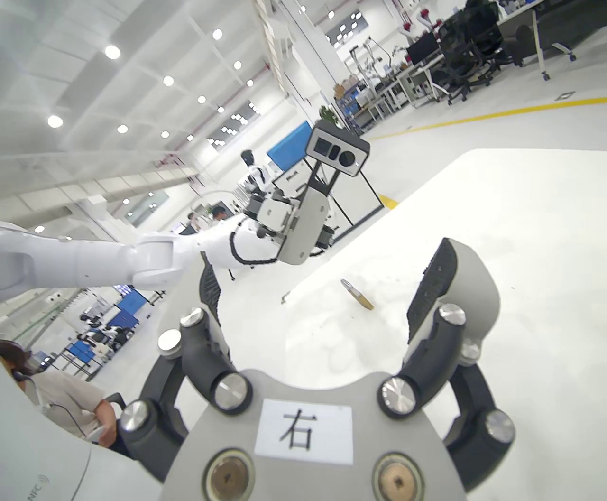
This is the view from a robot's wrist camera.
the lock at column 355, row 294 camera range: 0.39 m
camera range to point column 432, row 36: 3.80 m
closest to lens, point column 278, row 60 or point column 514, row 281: point column 514, row 281
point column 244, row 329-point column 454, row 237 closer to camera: point column 454, row 237
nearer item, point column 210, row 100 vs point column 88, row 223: point column 88, row 223
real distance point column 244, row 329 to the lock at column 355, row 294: 2.26 m
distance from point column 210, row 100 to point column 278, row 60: 2.05 m
